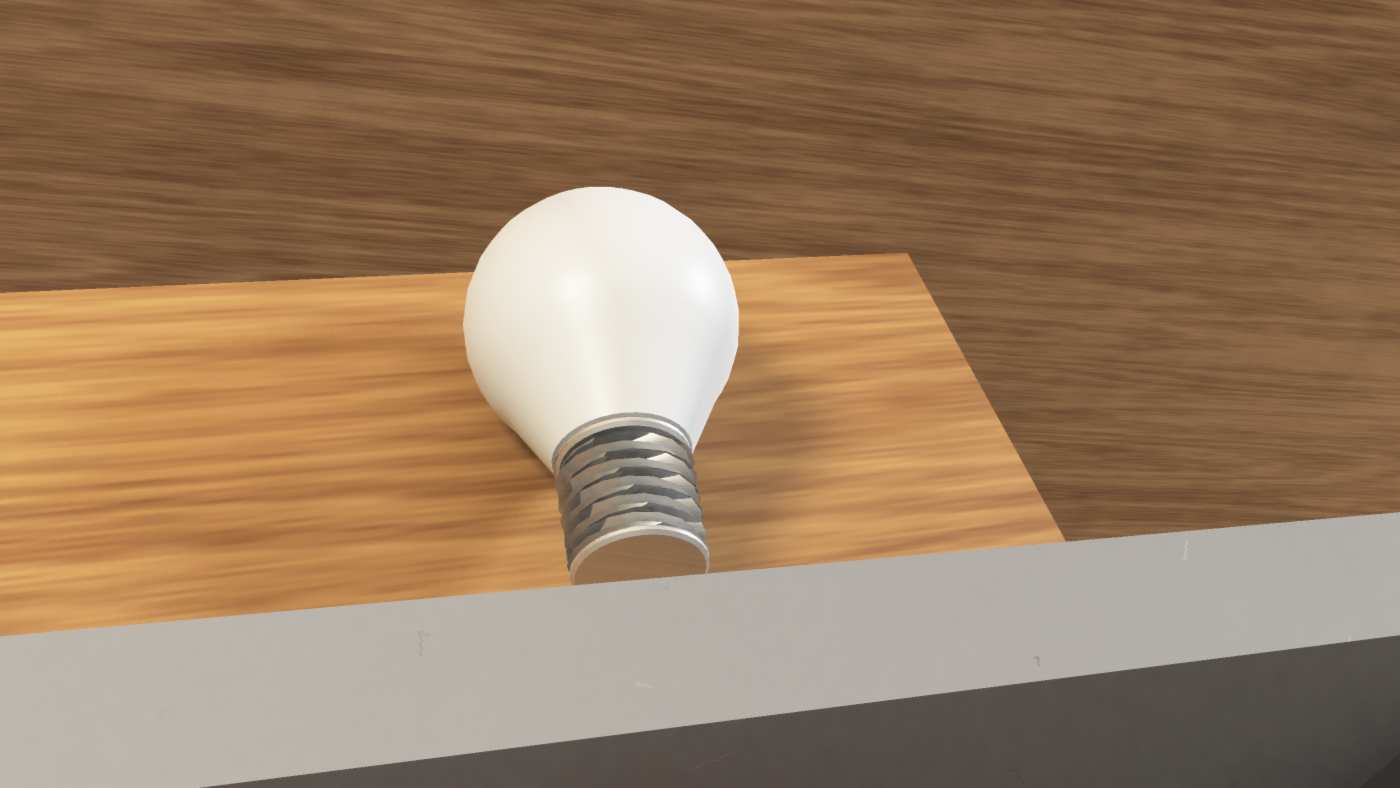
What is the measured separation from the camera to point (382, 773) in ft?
0.600

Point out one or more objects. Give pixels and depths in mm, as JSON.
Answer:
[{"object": "bulb", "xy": [608, 369], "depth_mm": 287}]

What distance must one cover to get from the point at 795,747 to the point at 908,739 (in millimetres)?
13

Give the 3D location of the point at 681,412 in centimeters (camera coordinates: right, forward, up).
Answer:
(-0.2, 29.0, -0.2)

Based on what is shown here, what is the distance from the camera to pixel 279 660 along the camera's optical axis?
0.602 ft

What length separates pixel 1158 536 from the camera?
234 millimetres

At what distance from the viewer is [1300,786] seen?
0.269m

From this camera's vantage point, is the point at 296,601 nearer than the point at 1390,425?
Yes

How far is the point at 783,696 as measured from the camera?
20.2cm

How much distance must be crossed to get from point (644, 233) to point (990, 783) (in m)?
0.089

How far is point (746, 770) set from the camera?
0.208 metres

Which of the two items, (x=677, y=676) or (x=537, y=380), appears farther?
(x=537, y=380)

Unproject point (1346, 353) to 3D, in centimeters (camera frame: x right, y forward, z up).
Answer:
(24.6, 93.1, 1.5)

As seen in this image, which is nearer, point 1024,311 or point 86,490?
point 86,490

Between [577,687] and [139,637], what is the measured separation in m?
0.035

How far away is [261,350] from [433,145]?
40.1 centimetres

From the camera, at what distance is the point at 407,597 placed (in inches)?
11.34

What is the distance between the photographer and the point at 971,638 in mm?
215
